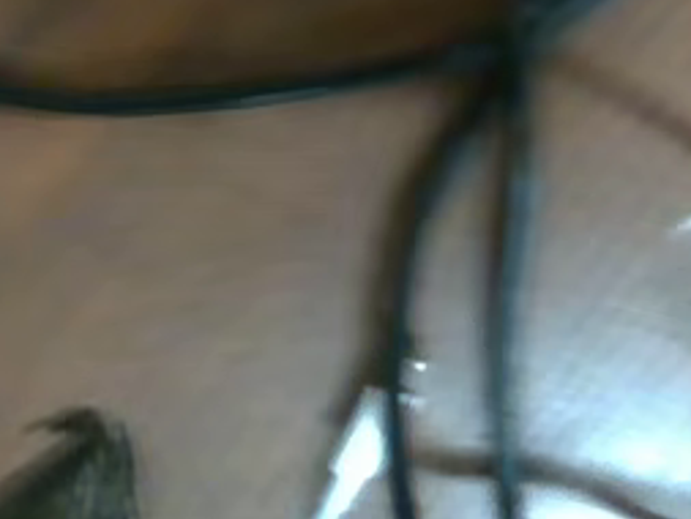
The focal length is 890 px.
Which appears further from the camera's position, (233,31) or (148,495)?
(148,495)

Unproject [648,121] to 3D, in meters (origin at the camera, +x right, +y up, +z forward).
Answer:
(0.051, 0.023, 0.145)

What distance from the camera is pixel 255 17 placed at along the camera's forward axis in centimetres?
14.4

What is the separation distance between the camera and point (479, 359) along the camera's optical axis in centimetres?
15.7

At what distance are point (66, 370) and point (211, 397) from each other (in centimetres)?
2.6

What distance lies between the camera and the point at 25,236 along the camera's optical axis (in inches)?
6.12

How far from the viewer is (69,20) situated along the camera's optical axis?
0.146m

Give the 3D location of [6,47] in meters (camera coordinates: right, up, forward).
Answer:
(-0.056, 0.035, 0.147)

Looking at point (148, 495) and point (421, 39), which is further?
point (148, 495)

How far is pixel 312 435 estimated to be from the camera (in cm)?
16.2

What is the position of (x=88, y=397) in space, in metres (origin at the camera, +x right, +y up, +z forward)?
(-0.045, -0.024, 0.163)

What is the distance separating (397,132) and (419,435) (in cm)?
5.4

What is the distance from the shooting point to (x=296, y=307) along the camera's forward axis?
15.6cm

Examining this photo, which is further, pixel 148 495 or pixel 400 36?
pixel 148 495

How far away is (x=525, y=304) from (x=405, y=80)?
0.144 ft

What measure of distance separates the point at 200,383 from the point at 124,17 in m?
0.064

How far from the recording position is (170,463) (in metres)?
0.165

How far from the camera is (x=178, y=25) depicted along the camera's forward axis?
0.475 feet

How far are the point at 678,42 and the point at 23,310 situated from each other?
0.121 m

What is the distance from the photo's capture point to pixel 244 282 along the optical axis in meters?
0.156
